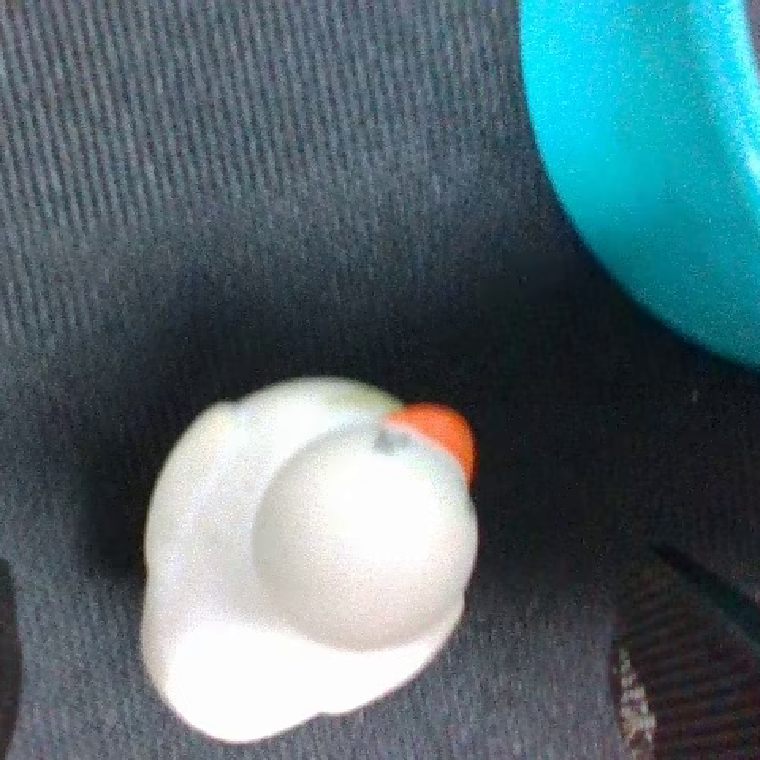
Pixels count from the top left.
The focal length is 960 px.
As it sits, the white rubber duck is 1.4 inches tall.
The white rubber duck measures 1.6 inches across.
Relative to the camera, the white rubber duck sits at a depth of 4.4 inches.
